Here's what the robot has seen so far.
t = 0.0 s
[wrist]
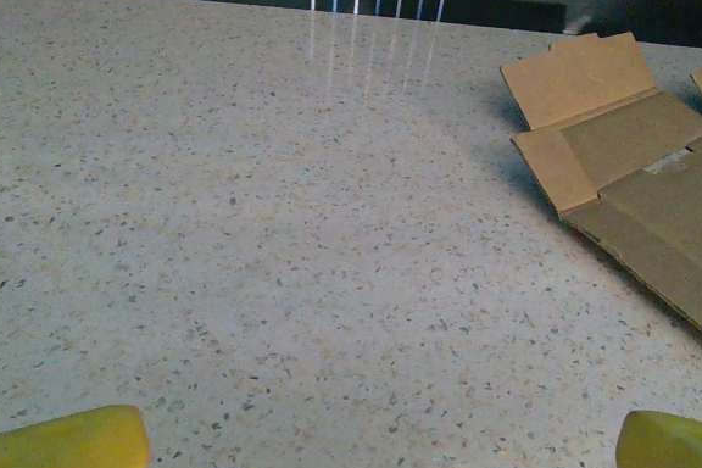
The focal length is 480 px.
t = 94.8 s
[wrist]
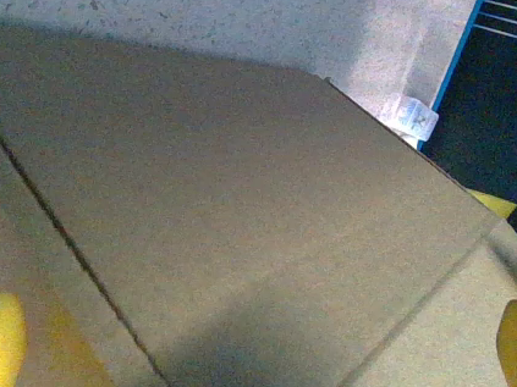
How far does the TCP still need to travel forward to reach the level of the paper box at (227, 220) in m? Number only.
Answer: 0.051
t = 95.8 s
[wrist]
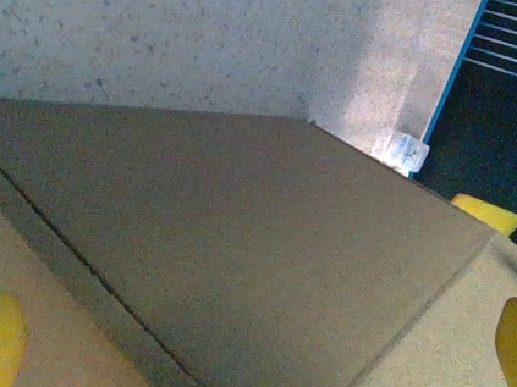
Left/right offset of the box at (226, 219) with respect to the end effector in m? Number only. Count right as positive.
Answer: -0.011
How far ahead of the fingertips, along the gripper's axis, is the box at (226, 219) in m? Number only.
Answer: 0.074
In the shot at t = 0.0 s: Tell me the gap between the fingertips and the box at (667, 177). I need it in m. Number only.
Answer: 0.291
